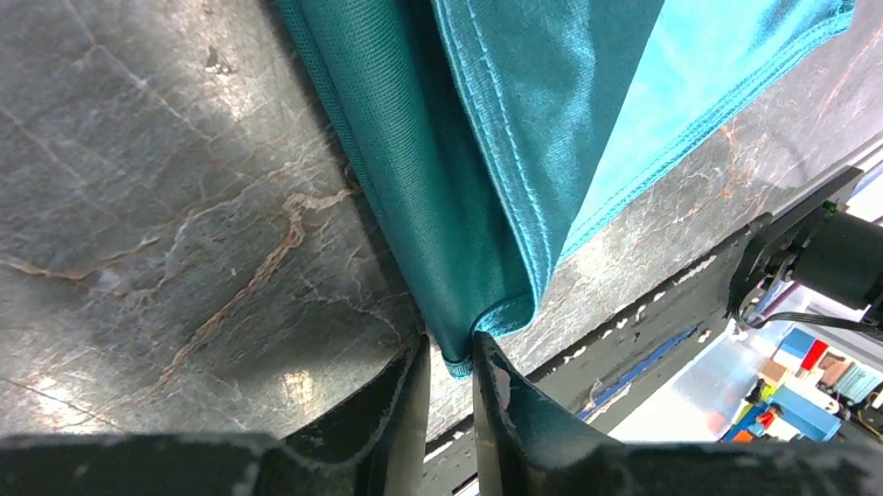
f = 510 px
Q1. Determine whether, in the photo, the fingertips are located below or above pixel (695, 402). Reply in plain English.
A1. In the photo, the fingertips are above pixel (695, 402).

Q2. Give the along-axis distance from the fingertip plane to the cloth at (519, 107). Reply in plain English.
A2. 23 mm or so.

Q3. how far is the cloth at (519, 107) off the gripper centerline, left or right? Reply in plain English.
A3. Estimate: 17 mm right.

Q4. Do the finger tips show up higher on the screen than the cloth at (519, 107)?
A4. No.

